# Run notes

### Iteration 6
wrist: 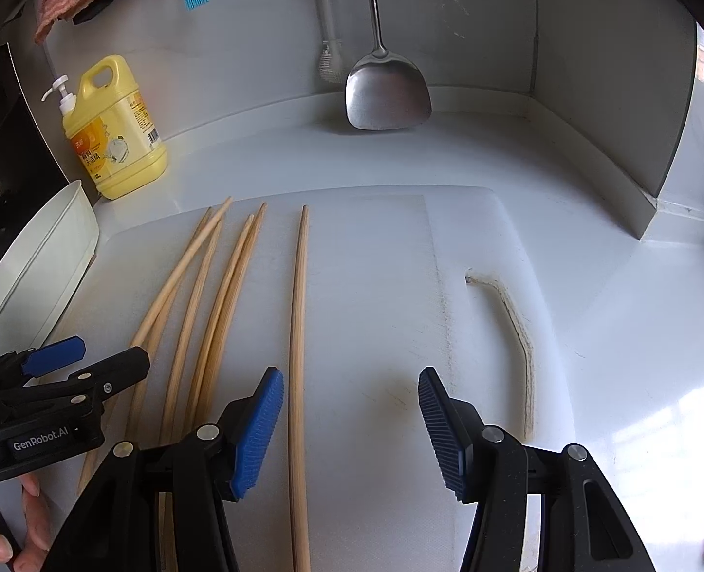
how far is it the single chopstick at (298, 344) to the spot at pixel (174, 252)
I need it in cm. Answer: 14.5
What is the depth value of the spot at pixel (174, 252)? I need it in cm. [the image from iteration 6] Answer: 20.9
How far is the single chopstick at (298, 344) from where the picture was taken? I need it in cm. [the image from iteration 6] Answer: 14.3

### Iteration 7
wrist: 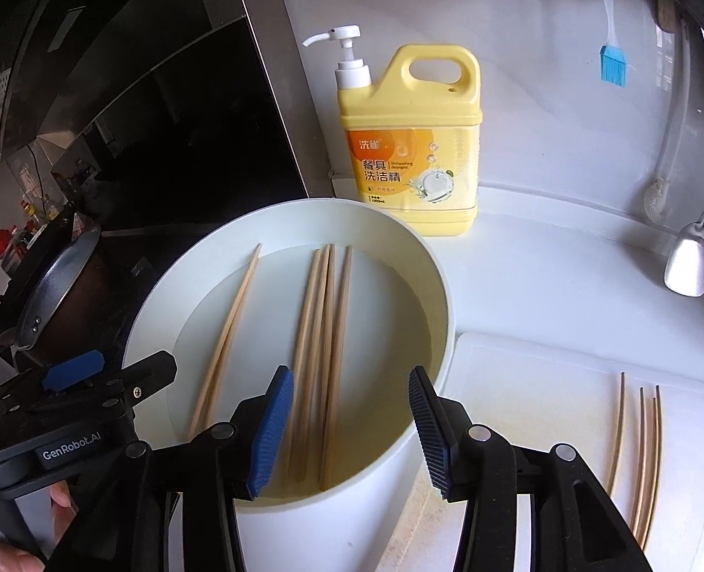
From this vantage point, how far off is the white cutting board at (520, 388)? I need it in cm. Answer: 20.3
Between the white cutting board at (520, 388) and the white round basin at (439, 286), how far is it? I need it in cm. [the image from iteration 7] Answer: 10.8
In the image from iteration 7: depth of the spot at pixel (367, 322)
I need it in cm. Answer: 26.1
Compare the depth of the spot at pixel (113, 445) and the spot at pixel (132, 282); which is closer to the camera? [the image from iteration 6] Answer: spot at pixel (113, 445)
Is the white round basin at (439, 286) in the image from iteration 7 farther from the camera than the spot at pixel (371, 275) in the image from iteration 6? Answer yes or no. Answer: yes
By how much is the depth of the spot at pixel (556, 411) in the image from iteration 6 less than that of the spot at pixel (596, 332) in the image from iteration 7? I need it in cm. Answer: 11.7
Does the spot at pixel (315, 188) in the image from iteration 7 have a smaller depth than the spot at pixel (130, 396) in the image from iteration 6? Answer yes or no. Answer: no
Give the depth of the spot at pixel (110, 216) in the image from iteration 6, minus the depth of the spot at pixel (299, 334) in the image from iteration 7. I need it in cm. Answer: 6.2
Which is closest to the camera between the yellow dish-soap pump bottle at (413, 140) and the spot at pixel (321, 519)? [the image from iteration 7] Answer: spot at pixel (321, 519)
